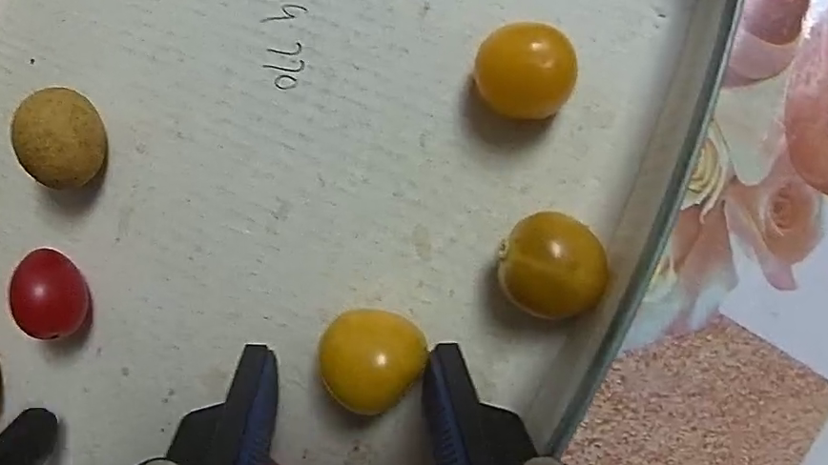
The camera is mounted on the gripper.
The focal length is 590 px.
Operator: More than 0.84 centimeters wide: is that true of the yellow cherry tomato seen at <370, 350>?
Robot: Yes
